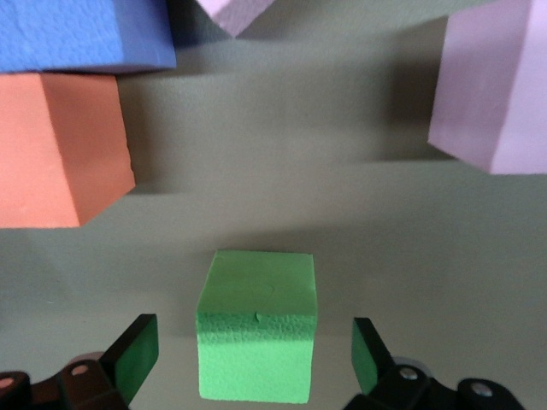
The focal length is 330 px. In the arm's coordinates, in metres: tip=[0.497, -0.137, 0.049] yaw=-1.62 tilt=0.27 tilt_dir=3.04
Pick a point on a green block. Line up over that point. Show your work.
Green block: pixel (256, 334)
Where the gripper would land: (255, 333)
Offset right in the picture: about 0.001 m
Offset up in the picture: about 0.002 m
Picture right, in the arm's axes = (cos(yaw), sin(yaw)) = (cos(-1.62), sin(-1.62)) = (-0.049, -0.999)
Picture up, in the arm's axes = (-sin(yaw), cos(yaw)) = (0.999, -0.049)
Move = offset right * picture right + offset up * picture up = 0.001 * (-0.049, -0.999) + 0.002 * (0.999, -0.049) = (0.002, -0.001) m
Target = tip + move = (0.497, -0.137) + (0.002, -0.001) = (0.499, -0.138) m
Distance to move = sqrt(0.002^2 + (-0.001)^2) = 0.002 m
Lined up before the move (within 0.02 m)? 0.002 < 0.02, so yes
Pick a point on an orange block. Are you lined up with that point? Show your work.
Orange block: pixel (59, 149)
Where the gripper would land: (255, 333)
Offset right in the picture: about -0.075 m
Offset up in the picture: about 0.093 m
Picture right, in the arm's axes = (cos(yaw), sin(yaw)) = (cos(-1.62), sin(-1.62)) = (-0.049, -0.999)
Picture up, in the arm's axes = (-sin(yaw), cos(yaw)) = (0.999, -0.049)
Move = offset right * picture right + offset up * picture up = -0.075 * (-0.049, -0.999) + 0.093 * (0.999, -0.049) = (0.097, 0.070) m
Target = tip + move = (0.497, -0.137) + (0.097, 0.070) = (0.594, -0.067) m
Distance to move = sqrt(0.097^2 + 0.070^2) = 0.120 m
Lined up (within 0.02 m)? 0.120 >= 0.02, so no
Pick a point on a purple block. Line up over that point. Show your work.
Purple block: pixel (491, 85)
Where the gripper would land: (255, 333)
Offset right in the picture: about 0.096 m
Offset up in the picture: about 0.115 m
Picture right, in the arm's axes = (cos(yaw), sin(yaw)) = (cos(-1.62), sin(-1.62)) = (-0.049, -0.999)
Picture up, in the arm's axes = (-sin(yaw), cos(yaw)) = (0.999, -0.049)
Move = offset right * picture right + offset up * picture up = 0.096 * (-0.049, -0.999) + 0.115 * (0.999, -0.049) = (0.110, -0.102) m
Target = tip + move = (0.497, -0.137) + (0.110, -0.102) = (0.607, -0.239) m
Distance to move = sqrt(0.110^2 + (-0.102)^2) = 0.150 m
Lined up before the move (within 0.02 m)? 0.150 >= 0.02, so no
